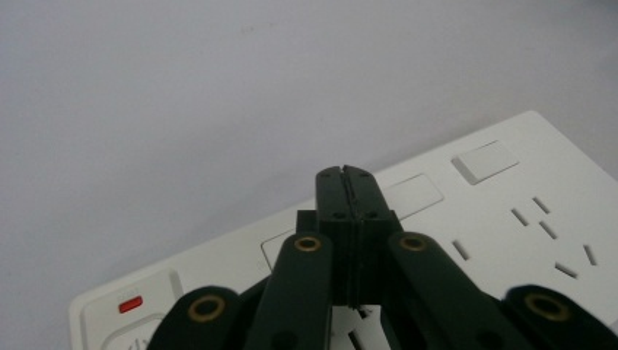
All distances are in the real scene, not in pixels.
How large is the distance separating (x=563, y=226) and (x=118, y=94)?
22.7 centimetres

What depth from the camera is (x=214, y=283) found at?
0.10m

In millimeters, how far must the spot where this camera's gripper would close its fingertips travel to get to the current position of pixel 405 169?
38

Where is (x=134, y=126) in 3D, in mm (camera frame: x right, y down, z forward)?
(-94, -26, 169)

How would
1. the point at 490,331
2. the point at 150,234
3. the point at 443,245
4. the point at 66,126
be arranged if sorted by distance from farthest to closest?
the point at 66,126
the point at 150,234
the point at 443,245
the point at 490,331

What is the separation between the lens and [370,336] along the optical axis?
95 millimetres

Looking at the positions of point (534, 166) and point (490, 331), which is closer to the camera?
point (490, 331)

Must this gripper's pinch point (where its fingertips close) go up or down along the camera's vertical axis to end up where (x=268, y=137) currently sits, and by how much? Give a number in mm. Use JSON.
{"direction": "up", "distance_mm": 28}

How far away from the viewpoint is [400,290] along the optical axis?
0.07 meters

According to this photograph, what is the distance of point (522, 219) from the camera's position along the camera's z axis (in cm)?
12.4

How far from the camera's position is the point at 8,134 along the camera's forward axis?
0.16 meters

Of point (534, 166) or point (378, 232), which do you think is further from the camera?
point (534, 166)

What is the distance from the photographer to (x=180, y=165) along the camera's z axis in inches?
6.21

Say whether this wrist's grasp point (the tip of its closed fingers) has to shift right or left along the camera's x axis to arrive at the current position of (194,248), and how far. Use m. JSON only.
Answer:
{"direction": "left", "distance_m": 0.050}

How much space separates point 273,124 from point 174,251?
0.08 m

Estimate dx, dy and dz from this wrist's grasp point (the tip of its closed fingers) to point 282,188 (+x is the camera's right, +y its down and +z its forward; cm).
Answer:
(-2.3, -0.1, 4.1)

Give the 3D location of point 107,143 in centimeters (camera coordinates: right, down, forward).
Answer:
(-10.4, -1.6, 16.2)

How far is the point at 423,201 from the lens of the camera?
12.5 centimetres

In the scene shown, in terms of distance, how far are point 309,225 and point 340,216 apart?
0.01m

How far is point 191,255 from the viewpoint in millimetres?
109

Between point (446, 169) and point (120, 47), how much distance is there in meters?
0.21

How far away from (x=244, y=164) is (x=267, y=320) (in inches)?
4.57

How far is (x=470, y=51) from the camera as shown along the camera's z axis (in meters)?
0.22

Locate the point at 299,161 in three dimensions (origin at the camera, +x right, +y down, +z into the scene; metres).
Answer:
(-0.005, -0.007, 0.164)

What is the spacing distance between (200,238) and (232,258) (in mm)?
36

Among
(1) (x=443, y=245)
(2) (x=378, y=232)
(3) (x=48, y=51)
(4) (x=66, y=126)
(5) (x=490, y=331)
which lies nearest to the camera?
(5) (x=490, y=331)

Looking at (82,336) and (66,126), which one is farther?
(66,126)
